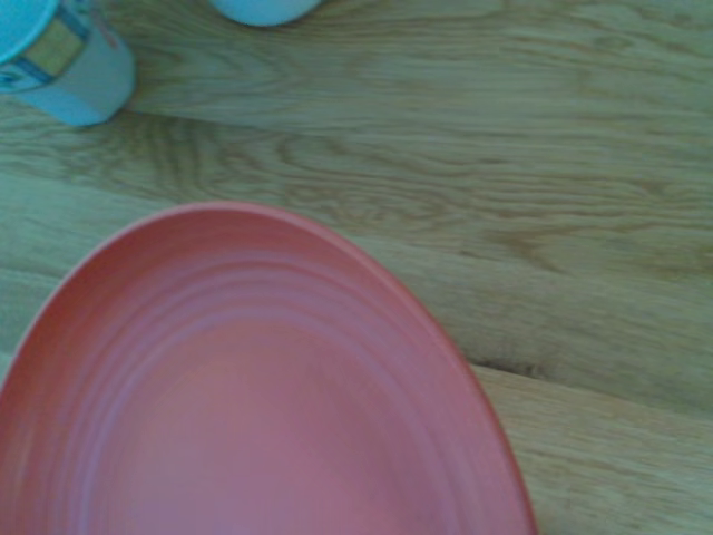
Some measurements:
From the camera, how far is the surface at (194, 191)? Report lengths in cm.
Answer: 38.2 centimetres
